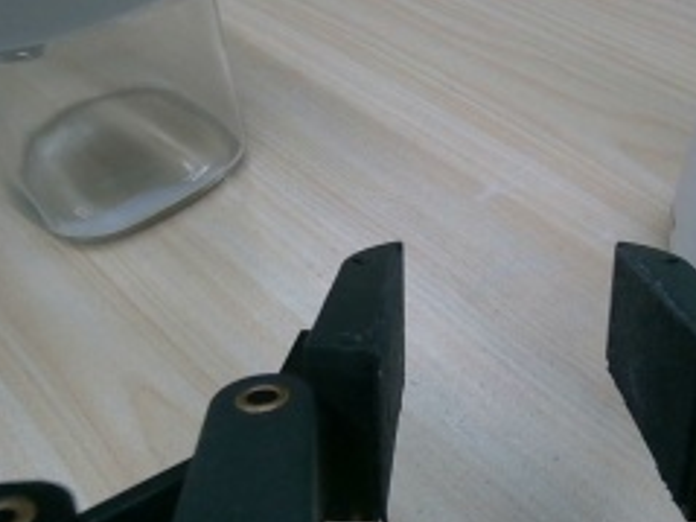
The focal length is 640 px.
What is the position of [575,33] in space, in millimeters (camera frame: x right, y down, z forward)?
(104, -105, 276)

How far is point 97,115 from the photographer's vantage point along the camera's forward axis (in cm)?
18.2

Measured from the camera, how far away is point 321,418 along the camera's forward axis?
0.074 meters

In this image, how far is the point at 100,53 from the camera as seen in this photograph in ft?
0.564

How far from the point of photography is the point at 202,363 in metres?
0.177

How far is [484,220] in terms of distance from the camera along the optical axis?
20.4 centimetres

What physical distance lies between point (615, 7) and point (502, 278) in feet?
0.607

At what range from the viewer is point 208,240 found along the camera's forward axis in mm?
205

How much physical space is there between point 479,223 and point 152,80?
10.5 cm

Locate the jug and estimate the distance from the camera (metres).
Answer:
(80, 65), 0.170 metres

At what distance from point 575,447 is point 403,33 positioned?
198 millimetres

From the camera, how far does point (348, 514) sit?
79 millimetres

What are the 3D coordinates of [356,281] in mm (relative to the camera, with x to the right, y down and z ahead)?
(2, 3, 91)

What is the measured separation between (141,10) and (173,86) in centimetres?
2.7

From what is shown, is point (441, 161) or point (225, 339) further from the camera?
point (441, 161)

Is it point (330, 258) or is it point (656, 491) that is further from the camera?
point (330, 258)

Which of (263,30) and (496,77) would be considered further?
(263,30)

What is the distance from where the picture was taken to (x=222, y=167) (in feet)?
0.730
